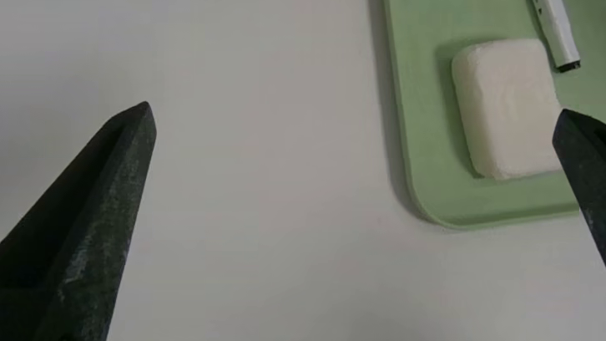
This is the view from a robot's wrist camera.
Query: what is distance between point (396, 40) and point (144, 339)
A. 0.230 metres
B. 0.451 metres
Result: A
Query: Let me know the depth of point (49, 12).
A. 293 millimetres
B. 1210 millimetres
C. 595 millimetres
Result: A
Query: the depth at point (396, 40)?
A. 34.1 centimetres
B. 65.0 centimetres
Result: A
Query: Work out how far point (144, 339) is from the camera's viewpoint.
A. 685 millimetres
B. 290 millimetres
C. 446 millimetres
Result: B
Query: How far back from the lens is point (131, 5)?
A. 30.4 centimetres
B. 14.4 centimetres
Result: A
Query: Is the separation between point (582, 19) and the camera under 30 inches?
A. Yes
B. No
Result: A
